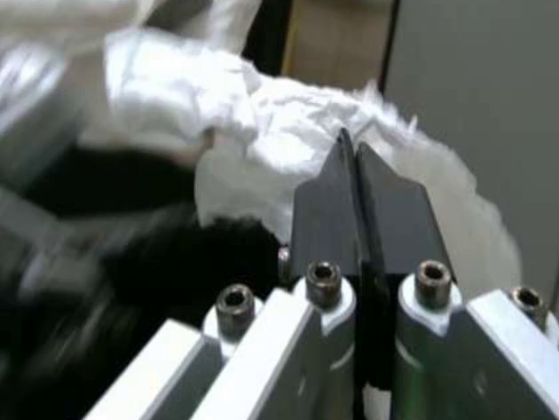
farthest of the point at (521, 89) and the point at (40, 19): The point at (521, 89)
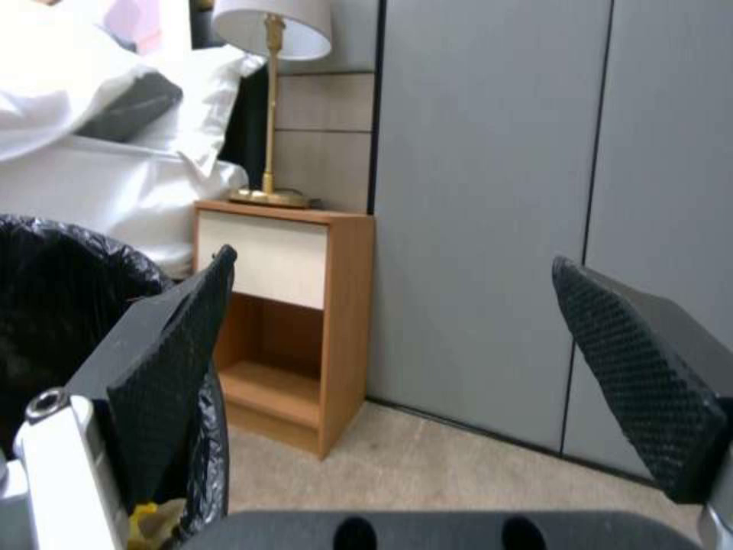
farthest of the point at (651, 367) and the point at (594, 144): The point at (594, 144)
